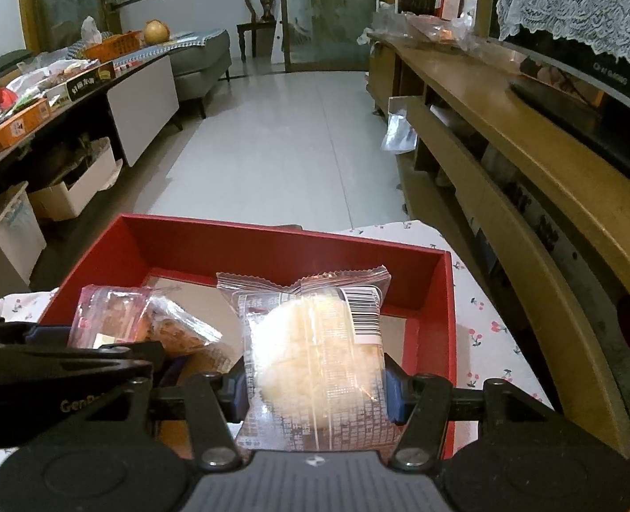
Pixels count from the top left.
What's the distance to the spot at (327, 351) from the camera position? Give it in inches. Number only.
4.5
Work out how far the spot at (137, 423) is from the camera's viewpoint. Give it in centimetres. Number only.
5.8
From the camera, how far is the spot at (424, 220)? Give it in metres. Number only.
0.611
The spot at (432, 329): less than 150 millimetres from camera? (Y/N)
N
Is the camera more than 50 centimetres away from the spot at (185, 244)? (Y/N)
N
